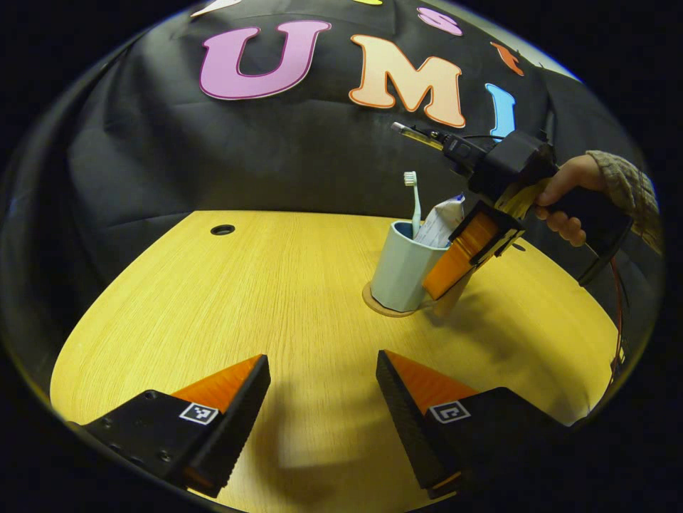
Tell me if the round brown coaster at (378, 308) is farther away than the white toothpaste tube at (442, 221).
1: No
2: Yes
2
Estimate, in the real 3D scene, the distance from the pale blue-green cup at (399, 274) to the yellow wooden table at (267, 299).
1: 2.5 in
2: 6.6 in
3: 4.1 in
2
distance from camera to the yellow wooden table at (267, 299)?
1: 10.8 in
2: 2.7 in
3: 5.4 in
1
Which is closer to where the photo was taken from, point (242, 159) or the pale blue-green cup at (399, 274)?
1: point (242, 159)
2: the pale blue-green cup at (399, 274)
2
